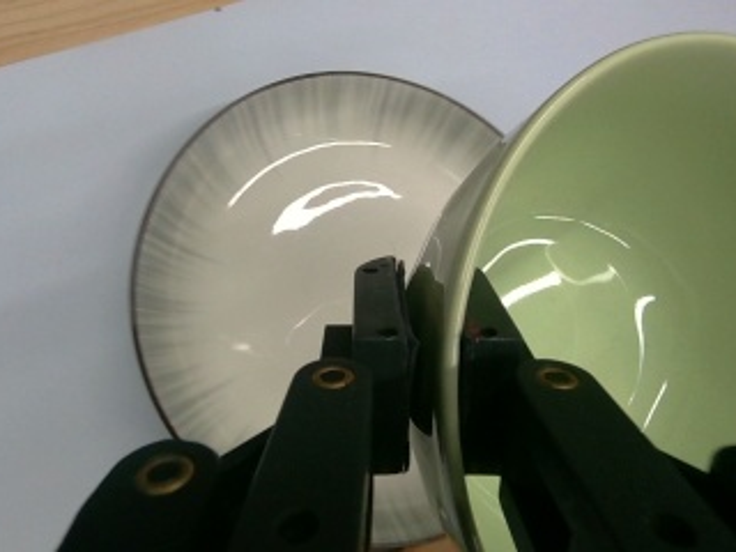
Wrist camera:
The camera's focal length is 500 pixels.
[request] Give the depth of point column 461, row 376 relative to the camera. In inches, please. Answer in JSON.
[reply] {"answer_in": 3.2}
[request] distance from camera to the bowl seen at column 672, row 228? In inches, please. Answer in JSON.
[reply] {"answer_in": 7.1}
[request] What's the range from the camera to point column 704, row 118? In inches, please. Answer in JSON.
[reply] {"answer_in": 5.7}
[request] Which has the lower depth value, point column 442, row 438 or point column 97, row 507? Answer in JSON.
[reply] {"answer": "point column 97, row 507"}
[request] How far away does point column 589, row 265 sit from the point where this was shot? In inches, please. Answer in JSON.
[reply] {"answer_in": 7.3}
[request] Which has the lower depth value, point column 679, row 399 or point column 325, row 376? Answer in JSON.
[reply] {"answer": "point column 325, row 376"}
